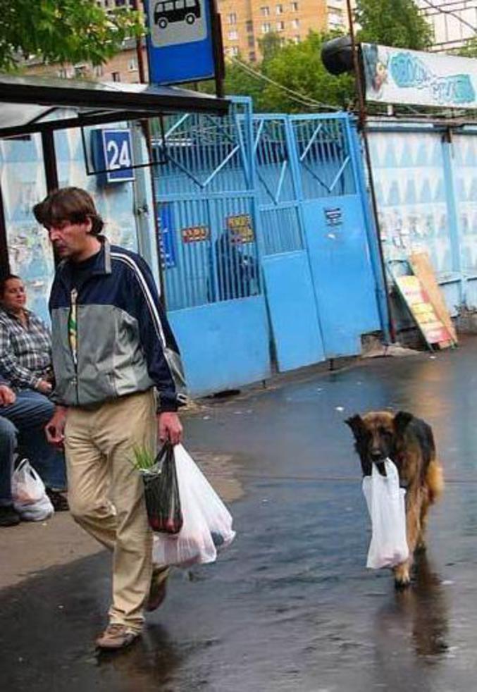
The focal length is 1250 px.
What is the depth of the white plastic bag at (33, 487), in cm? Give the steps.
Edges: (19, 459), (44, 520)
Actual span ≈ 40.2 cm
Span in pixels = √((44 - 19)² + (520 - 459)²) = 66 px
Distance = focal length · actual span / span in pixels = 1250 · 40.2 / 66 = 761.4 cm
